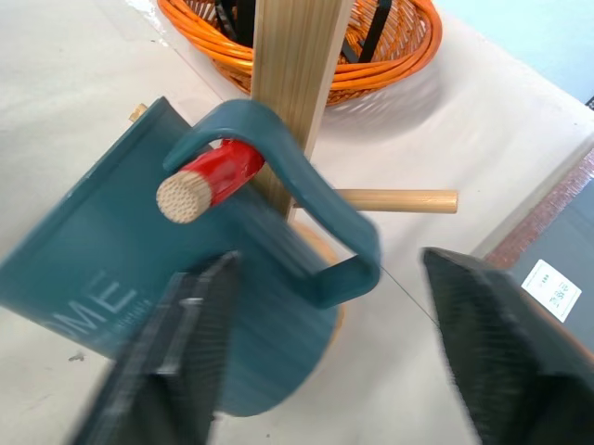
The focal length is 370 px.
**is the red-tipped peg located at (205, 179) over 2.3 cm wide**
Nope.

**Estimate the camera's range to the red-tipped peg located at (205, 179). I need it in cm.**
8 cm.

